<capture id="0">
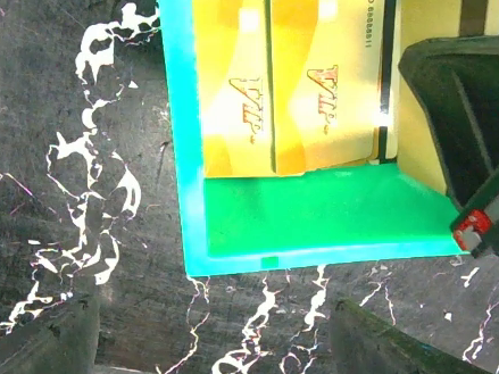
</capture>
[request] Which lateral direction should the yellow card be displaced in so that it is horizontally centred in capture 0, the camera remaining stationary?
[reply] left
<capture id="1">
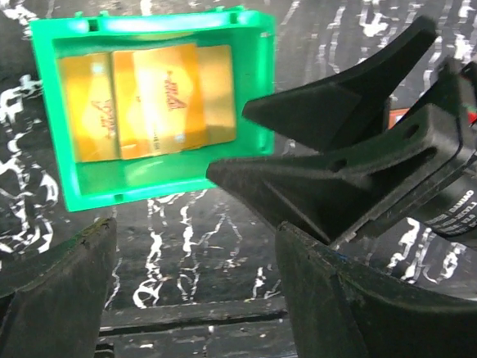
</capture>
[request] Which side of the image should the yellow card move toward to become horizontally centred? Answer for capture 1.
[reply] right
